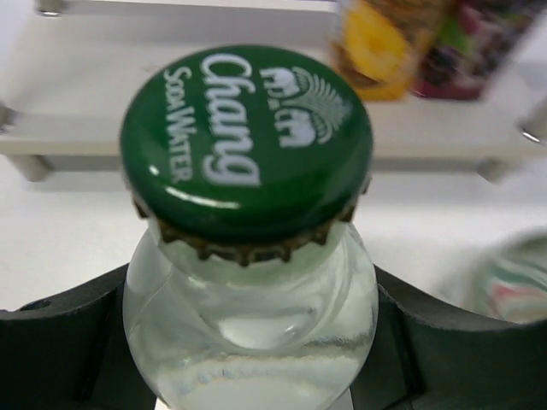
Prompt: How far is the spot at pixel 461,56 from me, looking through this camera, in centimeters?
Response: It's roughly 26.6 cm from the lens.

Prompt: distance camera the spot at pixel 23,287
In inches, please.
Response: That's 10.3 in.

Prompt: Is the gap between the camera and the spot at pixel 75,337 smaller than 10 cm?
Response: Yes.

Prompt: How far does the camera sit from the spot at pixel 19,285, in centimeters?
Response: Around 26.2 cm.

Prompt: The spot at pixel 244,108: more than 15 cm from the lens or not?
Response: No.

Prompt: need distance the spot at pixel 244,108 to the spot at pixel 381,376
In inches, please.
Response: 2.8 in

